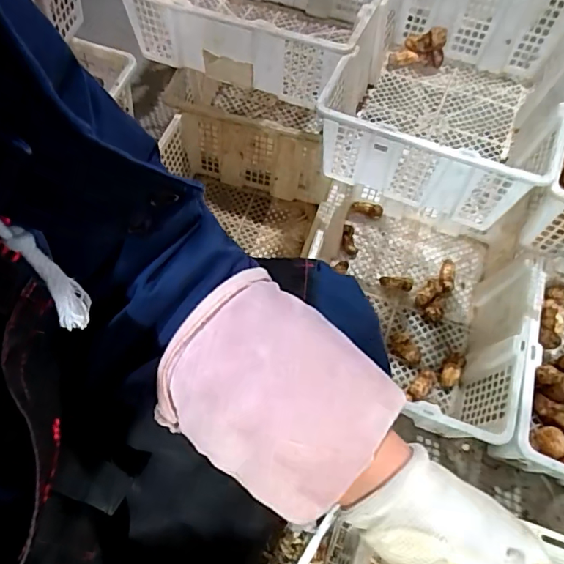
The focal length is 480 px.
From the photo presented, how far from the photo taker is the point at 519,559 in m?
0.285

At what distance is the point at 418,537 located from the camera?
28.3 centimetres

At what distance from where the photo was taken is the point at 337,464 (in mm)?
279

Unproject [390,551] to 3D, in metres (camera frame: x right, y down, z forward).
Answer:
(0.063, 0.158, 0.297)

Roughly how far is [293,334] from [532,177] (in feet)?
1.774

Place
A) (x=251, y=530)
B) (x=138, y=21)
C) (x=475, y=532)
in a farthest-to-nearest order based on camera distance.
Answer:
(x=138, y=21), (x=251, y=530), (x=475, y=532)

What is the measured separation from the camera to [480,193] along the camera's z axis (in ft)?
2.528

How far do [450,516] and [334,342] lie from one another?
113 mm

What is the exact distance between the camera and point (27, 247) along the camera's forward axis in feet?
0.506

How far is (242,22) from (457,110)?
45.2 centimetres

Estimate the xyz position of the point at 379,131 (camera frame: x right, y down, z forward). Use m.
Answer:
(0.143, -0.226, 0.736)

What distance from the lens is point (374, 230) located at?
1.055 m

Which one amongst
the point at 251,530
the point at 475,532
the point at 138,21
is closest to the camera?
the point at 475,532

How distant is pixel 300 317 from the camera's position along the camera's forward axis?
31.9 centimetres

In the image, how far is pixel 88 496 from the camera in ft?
1.158

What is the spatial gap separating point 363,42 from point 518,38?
0.302m

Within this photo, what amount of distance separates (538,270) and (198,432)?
2.360 ft

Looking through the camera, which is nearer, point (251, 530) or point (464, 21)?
point (251, 530)

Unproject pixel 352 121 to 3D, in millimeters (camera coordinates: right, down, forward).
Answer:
(106, -244, 742)

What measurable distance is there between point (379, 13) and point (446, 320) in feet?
1.874

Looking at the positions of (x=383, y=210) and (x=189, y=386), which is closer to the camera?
(x=189, y=386)

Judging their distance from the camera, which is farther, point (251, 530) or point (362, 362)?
point (251, 530)

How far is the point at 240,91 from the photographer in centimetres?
118.4
